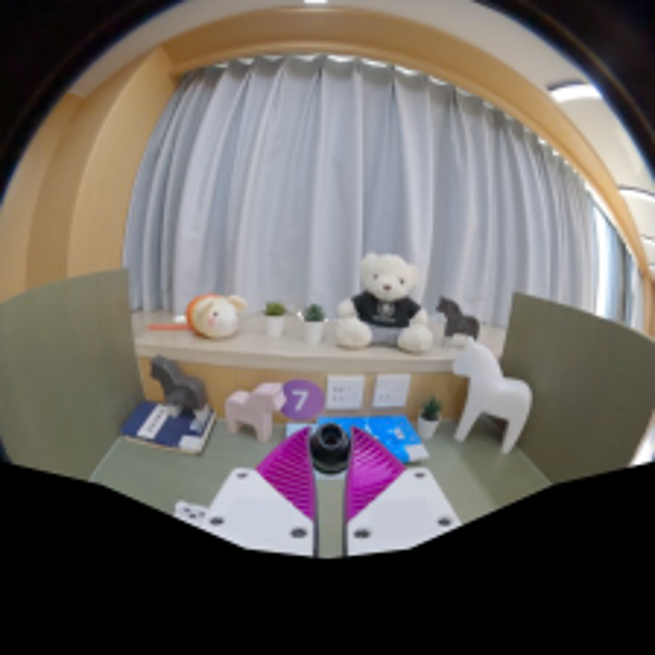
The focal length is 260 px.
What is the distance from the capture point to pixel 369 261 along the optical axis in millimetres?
649

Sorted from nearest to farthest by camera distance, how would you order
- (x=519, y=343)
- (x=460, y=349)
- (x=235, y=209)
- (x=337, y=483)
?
(x=337, y=483) → (x=519, y=343) → (x=460, y=349) → (x=235, y=209)

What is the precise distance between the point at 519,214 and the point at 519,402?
3.451 ft

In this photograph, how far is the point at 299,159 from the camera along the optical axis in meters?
0.887

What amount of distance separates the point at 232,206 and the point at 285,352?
2.001ft

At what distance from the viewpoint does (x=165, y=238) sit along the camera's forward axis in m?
0.845

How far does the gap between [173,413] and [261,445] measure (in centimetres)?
23.6

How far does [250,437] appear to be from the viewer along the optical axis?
1.777 ft

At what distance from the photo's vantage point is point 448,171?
916mm

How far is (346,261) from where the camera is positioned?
3.007 feet

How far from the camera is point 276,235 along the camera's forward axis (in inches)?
38.22

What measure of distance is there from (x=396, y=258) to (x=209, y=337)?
0.524m

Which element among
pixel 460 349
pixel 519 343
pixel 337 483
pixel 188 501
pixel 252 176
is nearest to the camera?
pixel 188 501

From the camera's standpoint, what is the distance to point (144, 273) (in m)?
0.841

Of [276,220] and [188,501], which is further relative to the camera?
[276,220]

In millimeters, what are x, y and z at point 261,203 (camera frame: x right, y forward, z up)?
(-263, 910, 490)

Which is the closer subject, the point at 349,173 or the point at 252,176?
the point at 252,176

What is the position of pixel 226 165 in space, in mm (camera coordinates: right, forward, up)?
(-399, 799, 634)

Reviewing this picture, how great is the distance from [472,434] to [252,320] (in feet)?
2.528

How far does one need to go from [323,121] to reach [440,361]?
97.8 centimetres

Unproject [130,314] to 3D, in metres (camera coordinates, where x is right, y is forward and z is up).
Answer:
(-0.510, 0.510, 0.032)

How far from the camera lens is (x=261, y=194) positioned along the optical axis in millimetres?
899

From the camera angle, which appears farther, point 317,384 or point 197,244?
point 197,244
